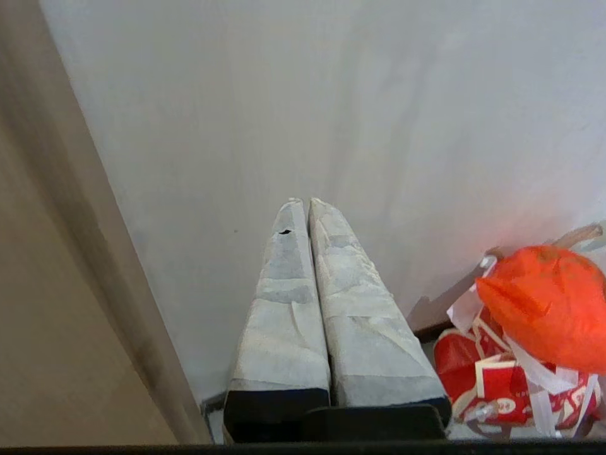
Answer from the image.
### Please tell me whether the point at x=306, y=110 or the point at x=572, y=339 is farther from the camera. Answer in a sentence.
Of the point at x=306, y=110 and the point at x=572, y=339, the camera is farther from the point at x=572, y=339.

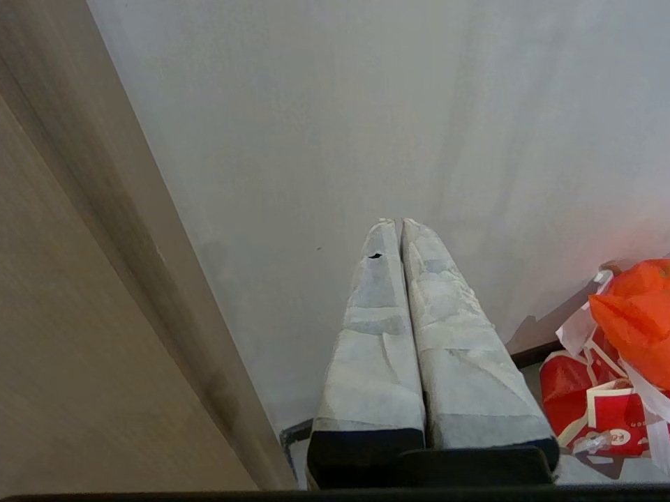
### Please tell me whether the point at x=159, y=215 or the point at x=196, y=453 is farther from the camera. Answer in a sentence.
Of the point at x=159, y=215 and the point at x=196, y=453, the camera is farther from the point at x=196, y=453.

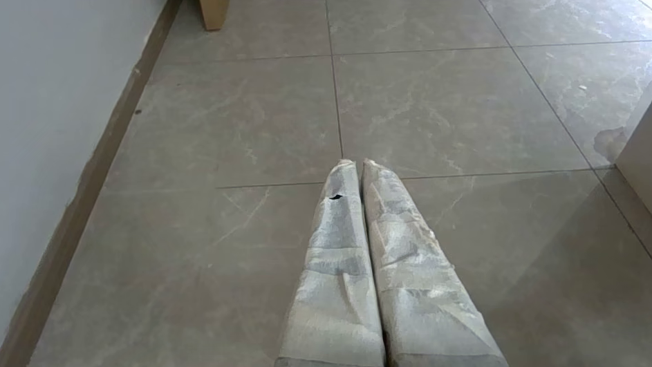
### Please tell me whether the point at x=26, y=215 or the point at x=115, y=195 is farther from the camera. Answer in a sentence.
Of the point at x=26, y=215 and the point at x=115, y=195, the camera is farther from the point at x=115, y=195.

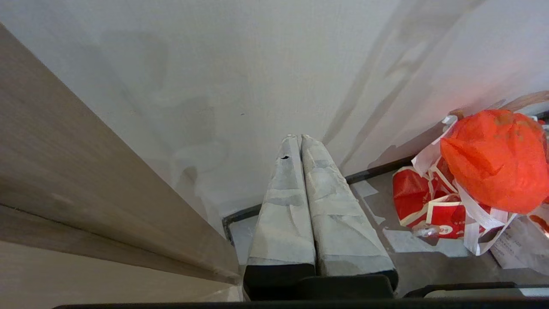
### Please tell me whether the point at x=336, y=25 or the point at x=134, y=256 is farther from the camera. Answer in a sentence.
Of the point at x=336, y=25 and the point at x=134, y=256, the camera is farther from the point at x=336, y=25.

